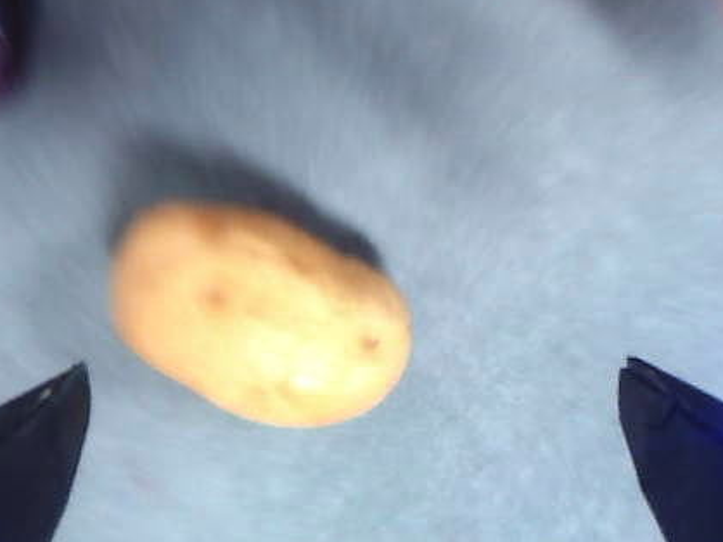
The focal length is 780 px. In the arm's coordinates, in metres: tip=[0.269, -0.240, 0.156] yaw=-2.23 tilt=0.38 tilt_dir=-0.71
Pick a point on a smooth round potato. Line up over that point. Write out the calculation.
Smooth round potato: at (260, 316)
Spot straight below the gripper: (352, 330)
Offset right in the picture: about -0.026 m
Offset up in the picture: about 0.005 m
Picture right, in the arm's axes = (cos(yaw), sin(yaw)) = (cos(-2.23), sin(-2.23)) = (-0.612, -0.790)
Picture up, in the arm's axes = (-sin(yaw), cos(yaw)) = (0.790, -0.612)
Move = offset right * picture right + offset up * picture up = -0.026 * (-0.612, -0.790) + 0.005 * (0.790, -0.612) = (0.020, 0.017) m
Goal = tip + move = (0.269, -0.240) + (0.020, 0.017) = (0.289, -0.223) m
Distance to move = sqrt(0.020^2 + 0.017^2) = 0.026 m
Already lined up (within 0.02 m)? 0.026 >= 0.02, so no
